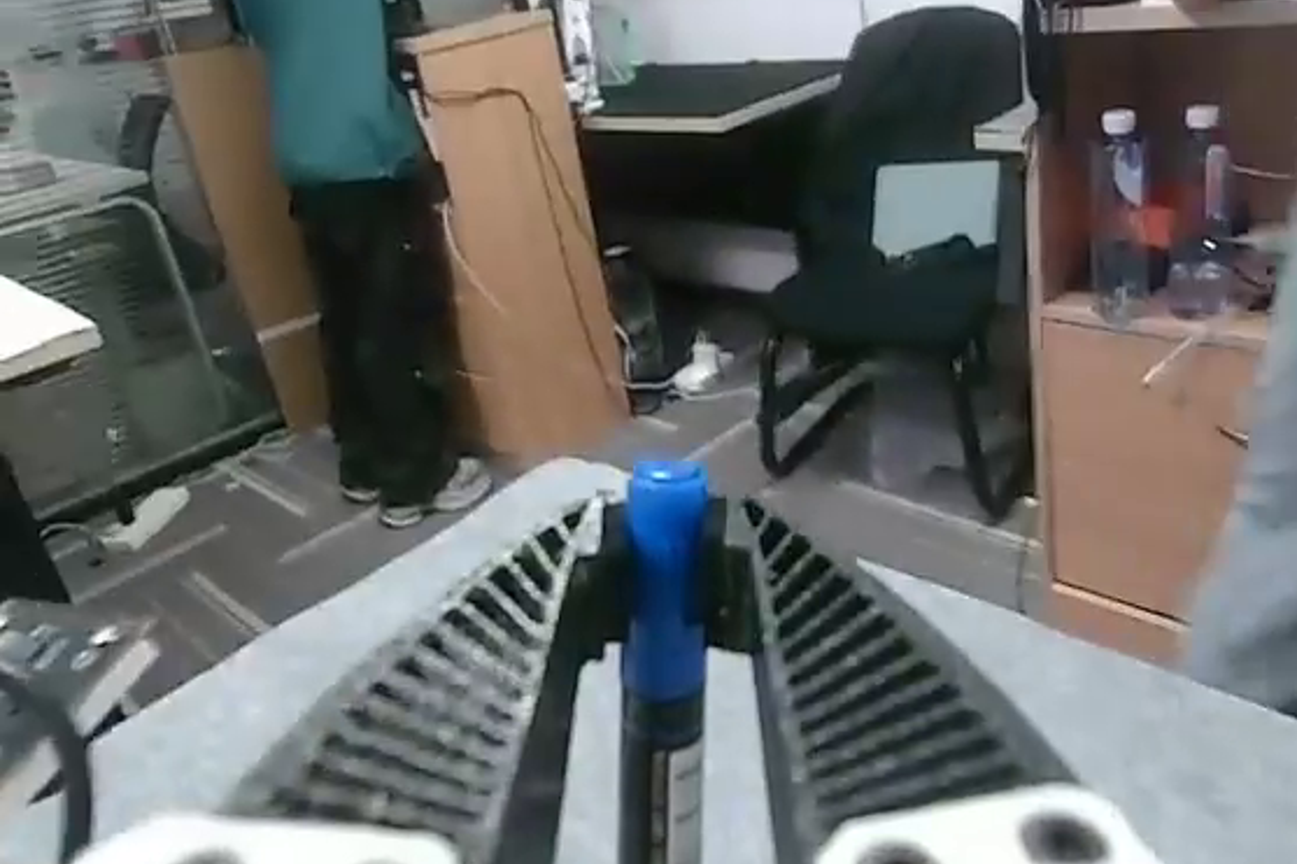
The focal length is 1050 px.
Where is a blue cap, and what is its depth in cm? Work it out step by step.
Pixel: (669, 490)
Opposite edges: (662, 700), (668, 462)
Apparent size = √((668 - 662)² + (700 - 462)²) = 238 px
Actual size ≈ 2.9 cm
Depth = focal length · actual size / apparent size = 1050 · 2.9 / 238 = 12.8 cm
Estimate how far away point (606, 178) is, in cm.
235.7
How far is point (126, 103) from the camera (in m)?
2.02
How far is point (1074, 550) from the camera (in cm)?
131.8
